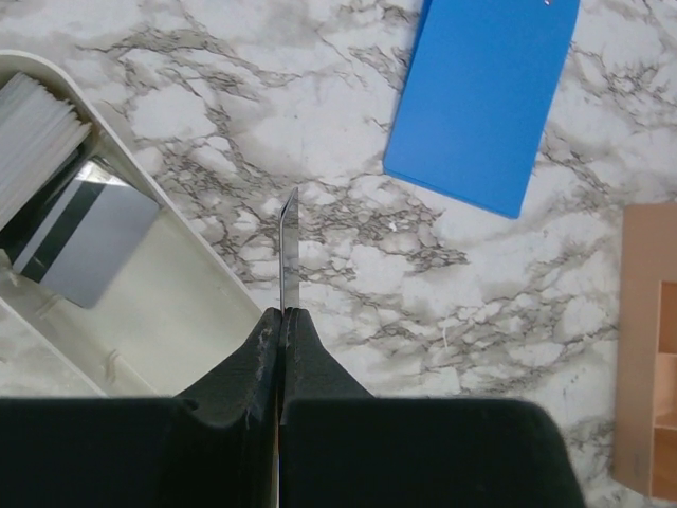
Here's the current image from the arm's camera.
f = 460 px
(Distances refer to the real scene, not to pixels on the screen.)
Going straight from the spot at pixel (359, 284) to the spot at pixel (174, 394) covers 17.2 centimeters.
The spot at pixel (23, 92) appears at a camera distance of 23.5 centimeters.
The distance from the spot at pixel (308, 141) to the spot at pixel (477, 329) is 24.5 centimeters.
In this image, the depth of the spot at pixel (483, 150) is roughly 43.9 centimeters.
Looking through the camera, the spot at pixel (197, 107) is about 33.0 centimeters away.
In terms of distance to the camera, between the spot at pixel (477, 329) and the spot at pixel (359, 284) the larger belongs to the spot at pixel (477, 329).
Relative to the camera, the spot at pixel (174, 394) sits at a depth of 33.1 centimeters.
